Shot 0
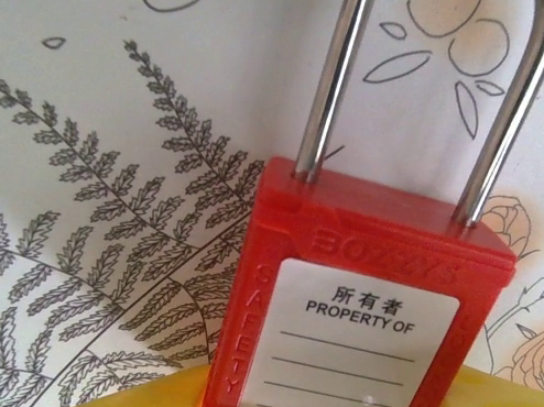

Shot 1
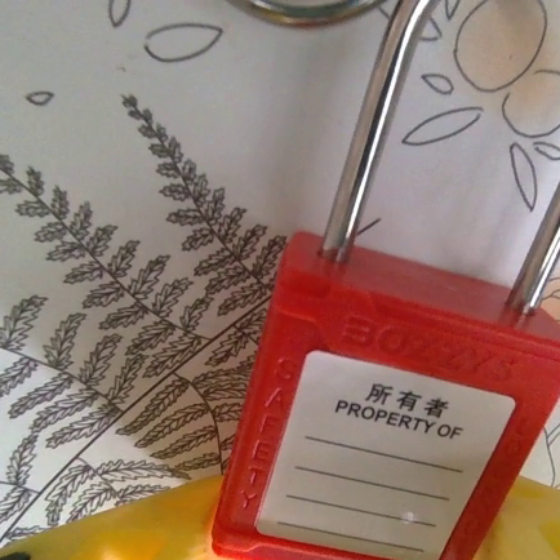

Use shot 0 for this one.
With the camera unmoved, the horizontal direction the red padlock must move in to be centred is left.
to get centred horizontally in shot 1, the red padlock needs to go left.
